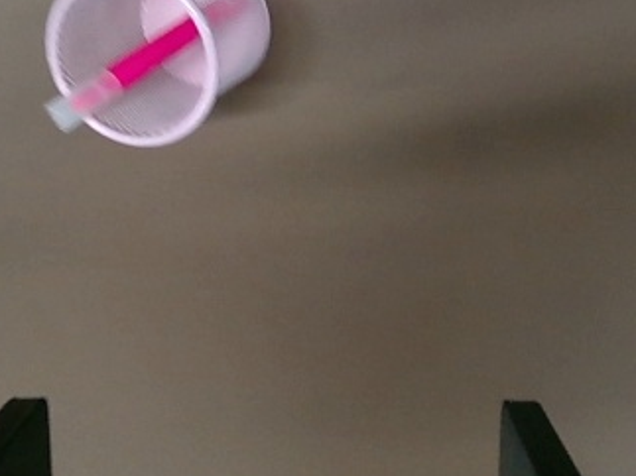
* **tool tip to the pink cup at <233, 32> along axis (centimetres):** 24.0
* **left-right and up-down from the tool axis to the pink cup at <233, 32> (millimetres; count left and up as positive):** (39, 91)
